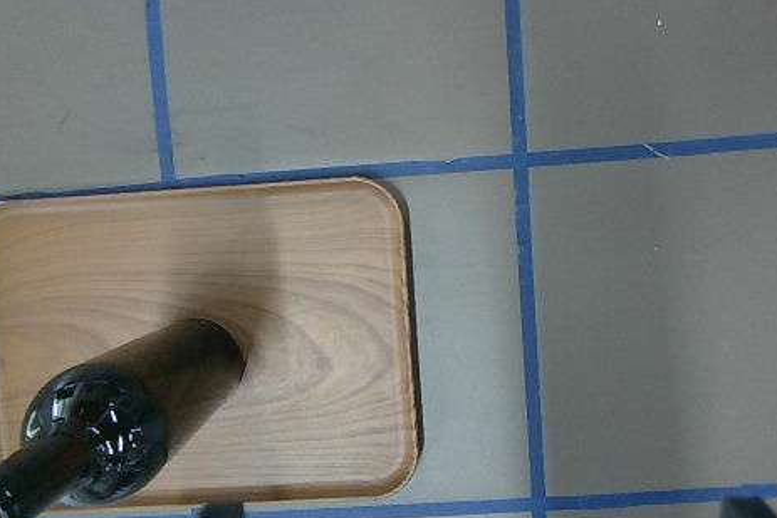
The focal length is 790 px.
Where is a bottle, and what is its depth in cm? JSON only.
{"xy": [104, 423], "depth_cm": 37.4}
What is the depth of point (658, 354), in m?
0.532
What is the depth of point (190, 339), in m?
0.490
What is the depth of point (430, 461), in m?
0.546
